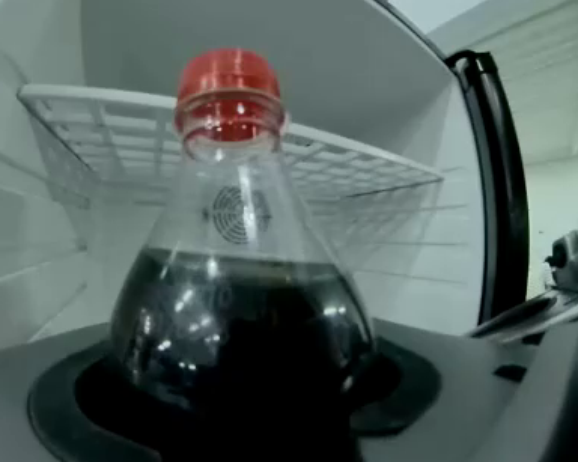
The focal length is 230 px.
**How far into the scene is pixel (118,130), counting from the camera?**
Looks like 102 mm.

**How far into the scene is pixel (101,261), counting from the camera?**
Looks like 195 mm.

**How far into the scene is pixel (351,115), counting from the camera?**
Looks like 288 mm.

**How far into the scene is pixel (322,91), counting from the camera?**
Looks like 238 mm.

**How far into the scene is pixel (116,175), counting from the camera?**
Looks like 189 mm.

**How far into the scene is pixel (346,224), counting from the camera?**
Looks like 369 mm.

